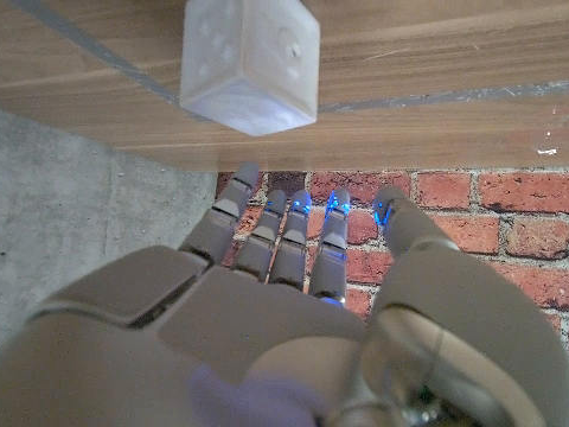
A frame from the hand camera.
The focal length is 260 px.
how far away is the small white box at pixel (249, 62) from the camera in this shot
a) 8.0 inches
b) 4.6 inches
b
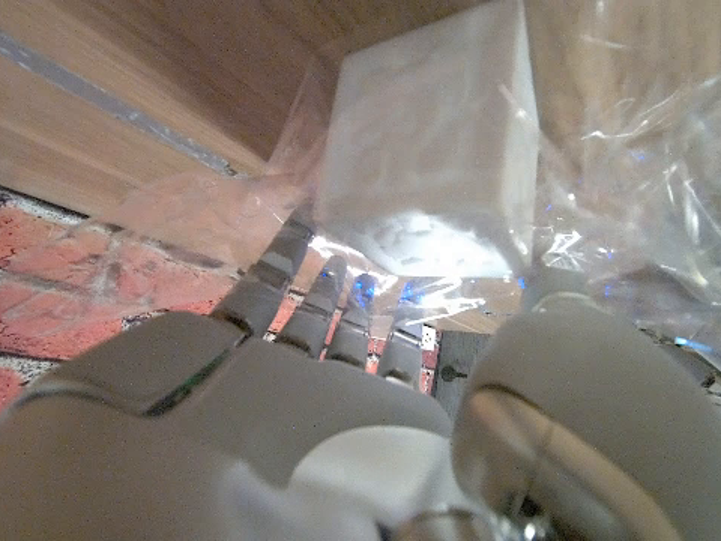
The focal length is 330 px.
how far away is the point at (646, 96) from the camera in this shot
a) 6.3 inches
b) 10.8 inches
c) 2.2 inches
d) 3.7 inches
d
